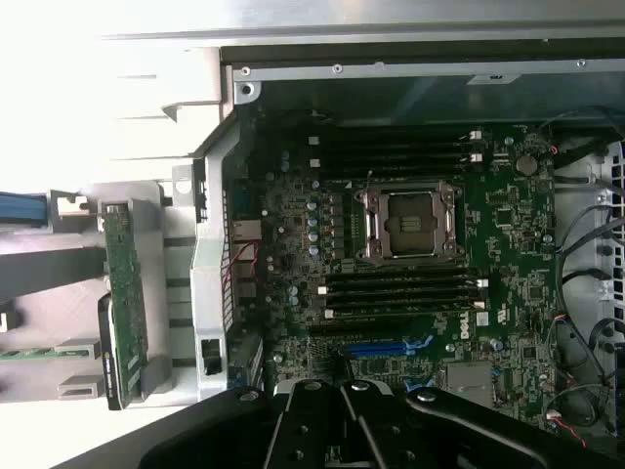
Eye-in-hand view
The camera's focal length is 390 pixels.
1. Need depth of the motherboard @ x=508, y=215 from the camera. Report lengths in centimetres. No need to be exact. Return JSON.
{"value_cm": 36}
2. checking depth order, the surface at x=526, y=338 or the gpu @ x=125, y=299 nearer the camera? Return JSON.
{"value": "gpu @ x=125, y=299"}
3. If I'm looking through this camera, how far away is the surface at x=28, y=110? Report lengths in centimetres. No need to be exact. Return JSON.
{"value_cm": 37}
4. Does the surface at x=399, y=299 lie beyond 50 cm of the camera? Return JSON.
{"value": false}
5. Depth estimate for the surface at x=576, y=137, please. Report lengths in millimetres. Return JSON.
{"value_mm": 378}
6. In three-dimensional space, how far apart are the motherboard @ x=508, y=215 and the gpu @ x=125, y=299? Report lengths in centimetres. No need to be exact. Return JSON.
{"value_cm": 35}
